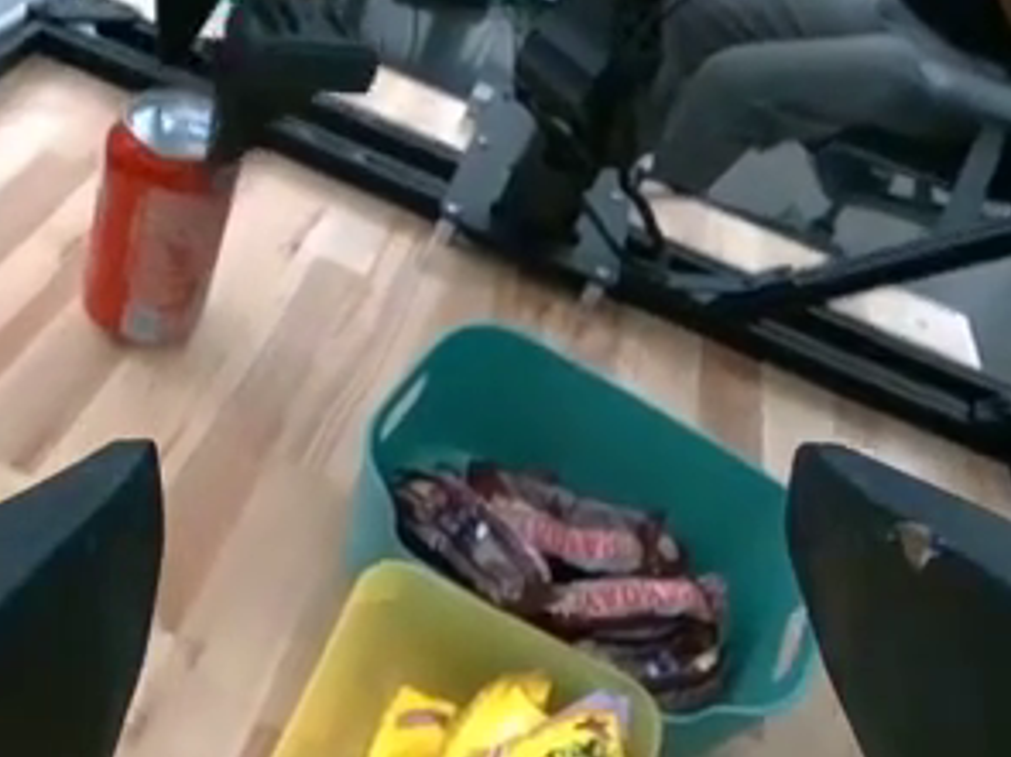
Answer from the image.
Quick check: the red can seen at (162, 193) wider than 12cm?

nope

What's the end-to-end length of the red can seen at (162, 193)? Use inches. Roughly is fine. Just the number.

5

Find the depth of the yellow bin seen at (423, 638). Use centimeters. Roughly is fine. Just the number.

45

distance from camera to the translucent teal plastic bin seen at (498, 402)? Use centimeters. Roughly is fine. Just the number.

57

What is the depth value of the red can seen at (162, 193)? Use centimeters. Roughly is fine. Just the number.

52

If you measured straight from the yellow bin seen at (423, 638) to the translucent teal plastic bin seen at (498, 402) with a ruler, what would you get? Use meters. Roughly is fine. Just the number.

0.15

